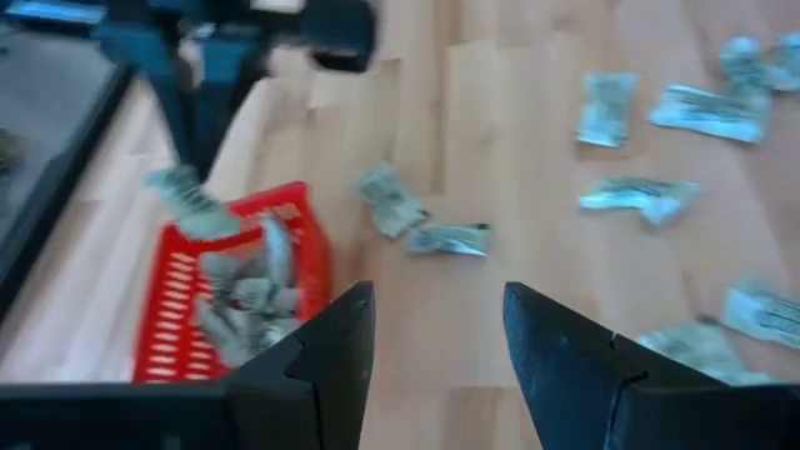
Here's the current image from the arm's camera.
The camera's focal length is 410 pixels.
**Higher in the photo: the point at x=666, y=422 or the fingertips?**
the fingertips

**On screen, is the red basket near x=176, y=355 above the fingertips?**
no

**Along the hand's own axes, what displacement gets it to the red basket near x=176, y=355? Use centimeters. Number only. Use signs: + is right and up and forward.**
-15.3, -10.5, 11.3

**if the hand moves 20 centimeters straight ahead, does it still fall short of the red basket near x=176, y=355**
no

